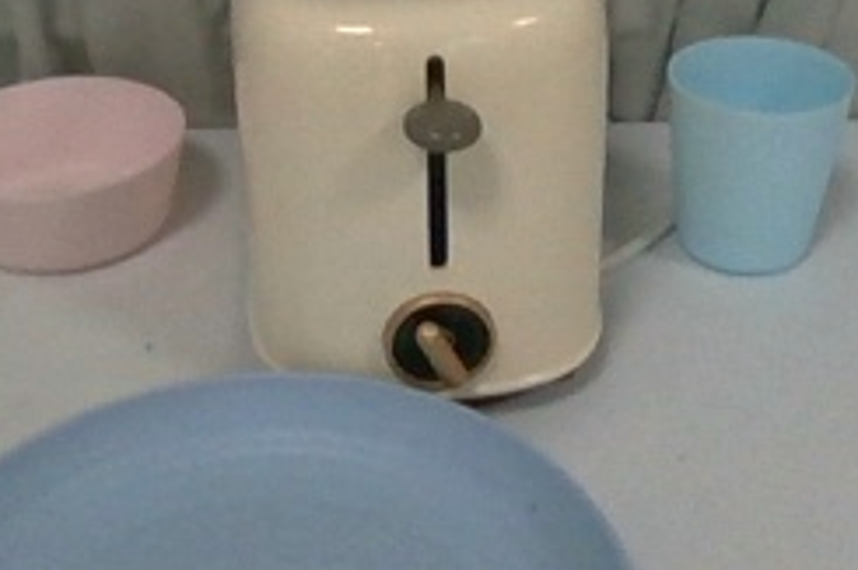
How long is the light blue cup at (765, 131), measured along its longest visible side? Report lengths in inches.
4.1 inches
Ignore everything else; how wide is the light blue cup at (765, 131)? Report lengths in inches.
2.6 inches
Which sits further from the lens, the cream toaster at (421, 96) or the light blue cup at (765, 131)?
the light blue cup
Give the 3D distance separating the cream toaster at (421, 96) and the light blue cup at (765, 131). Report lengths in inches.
7.0 inches
